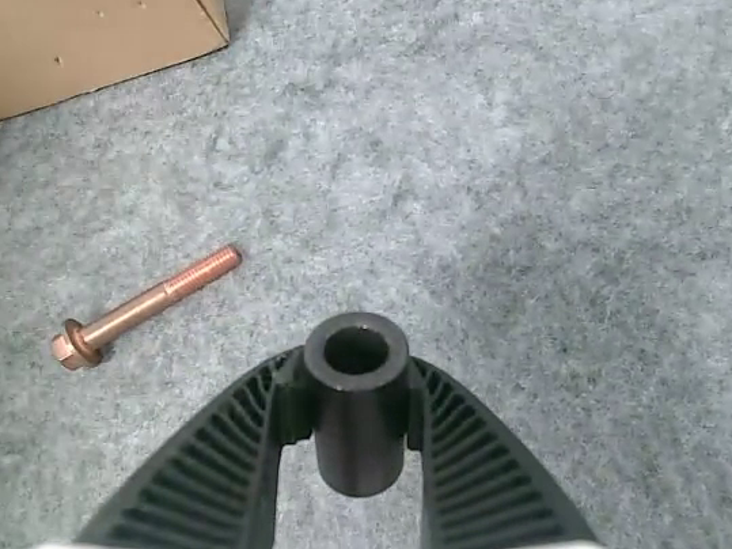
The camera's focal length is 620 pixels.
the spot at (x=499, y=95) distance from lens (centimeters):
24
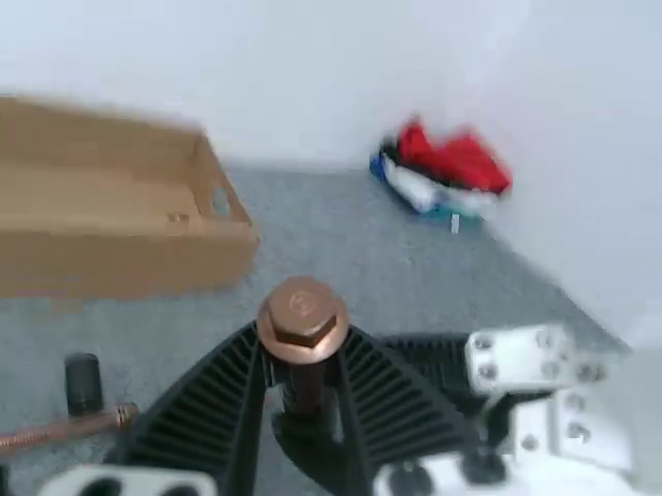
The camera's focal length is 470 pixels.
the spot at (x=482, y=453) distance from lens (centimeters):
8
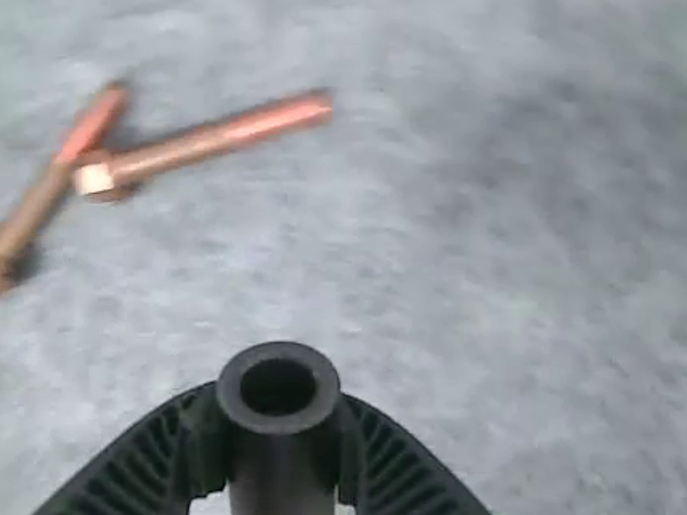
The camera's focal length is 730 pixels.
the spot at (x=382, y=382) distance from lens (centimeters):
23
